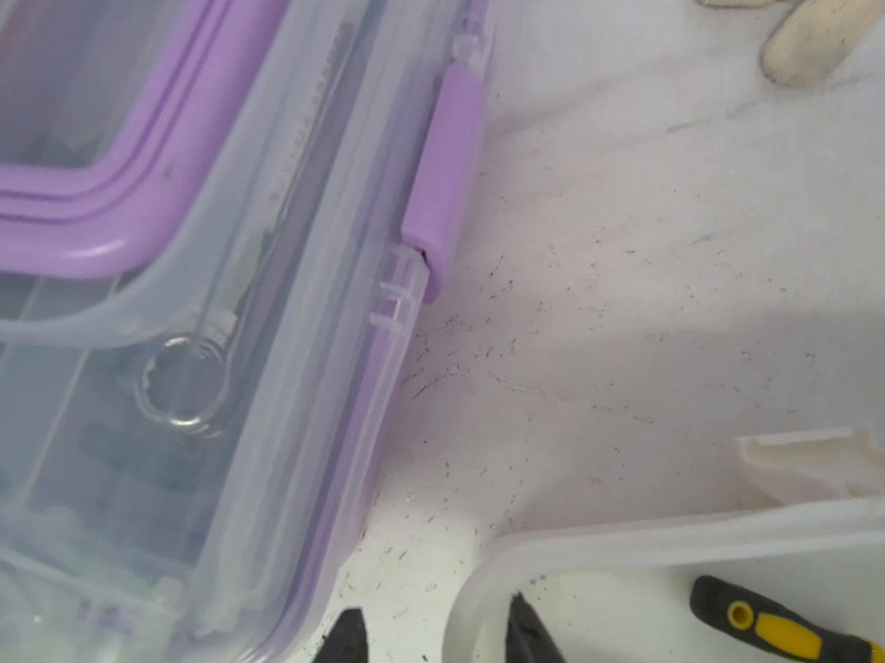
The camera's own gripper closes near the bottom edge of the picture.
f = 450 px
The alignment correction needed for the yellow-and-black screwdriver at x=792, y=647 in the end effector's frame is 12.1 cm to the right and 5.6 cm down.
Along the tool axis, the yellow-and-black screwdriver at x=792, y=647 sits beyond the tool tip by 3.6 cm.
